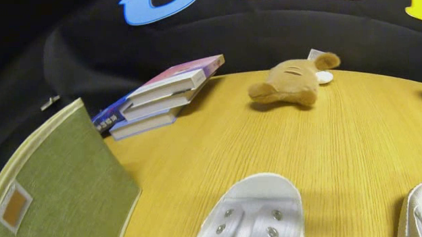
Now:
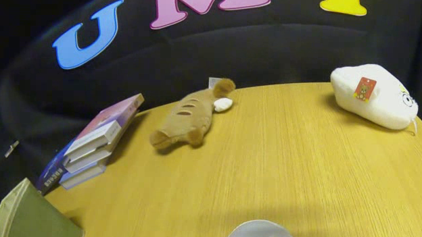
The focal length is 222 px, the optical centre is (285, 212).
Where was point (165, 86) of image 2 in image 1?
[247, 54]
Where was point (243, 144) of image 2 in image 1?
[362, 117]
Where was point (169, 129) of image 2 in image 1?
[278, 84]
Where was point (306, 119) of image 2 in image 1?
[412, 108]
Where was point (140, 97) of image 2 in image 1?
[221, 58]
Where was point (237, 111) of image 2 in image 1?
[337, 87]
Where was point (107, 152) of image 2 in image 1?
[185, 101]
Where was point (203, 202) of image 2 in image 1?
[333, 163]
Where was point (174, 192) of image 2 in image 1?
[288, 149]
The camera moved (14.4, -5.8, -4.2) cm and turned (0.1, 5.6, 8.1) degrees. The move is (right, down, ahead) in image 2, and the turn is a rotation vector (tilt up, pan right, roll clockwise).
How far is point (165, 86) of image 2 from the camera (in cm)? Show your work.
Same point in image 1: (247, 54)
Lens distortion: too large to triangulate
Estimated depth ≈ 53.4 cm
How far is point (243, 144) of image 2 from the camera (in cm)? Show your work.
Same point in image 1: (362, 117)
Lens distortion: too large to triangulate
Estimated depth ≈ 37.8 cm
